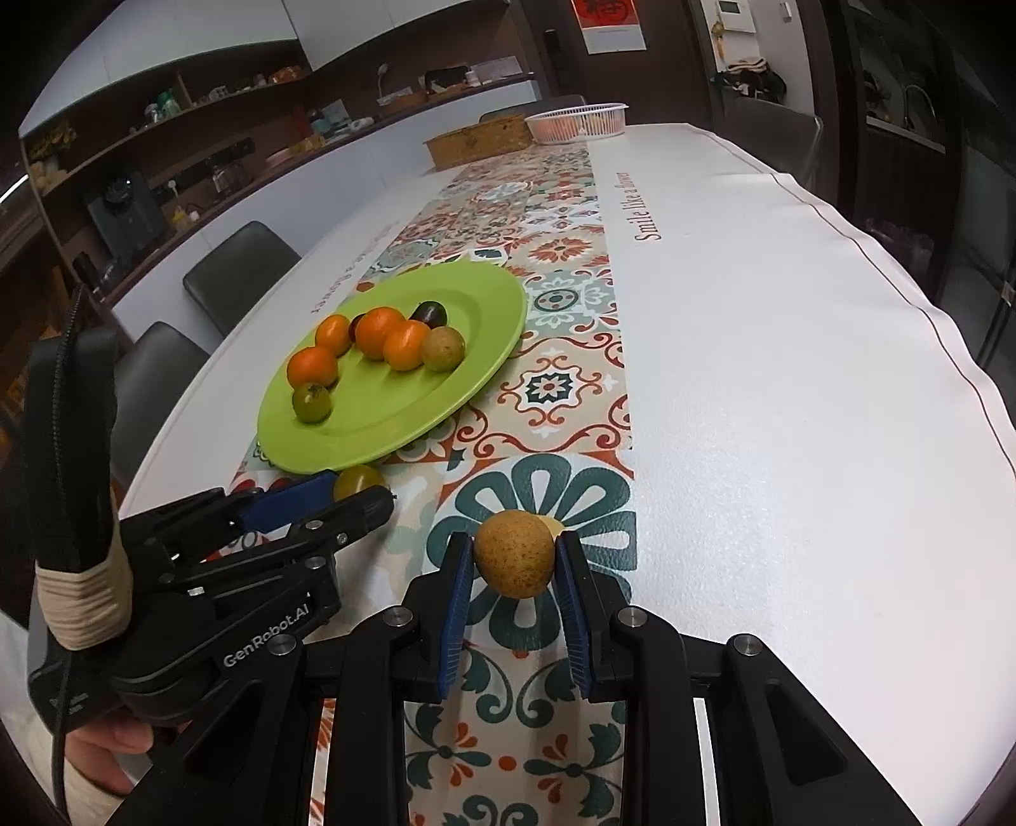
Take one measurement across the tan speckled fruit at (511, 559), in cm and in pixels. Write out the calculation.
Physical size ≈ 2.9 cm
Edge pixels: (502, 595), (525, 510)
Apparent size = √((525 − 502)² + (595 − 510)²) = 88 px
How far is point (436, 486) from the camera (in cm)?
19.5
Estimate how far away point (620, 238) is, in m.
0.315
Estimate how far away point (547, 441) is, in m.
0.193
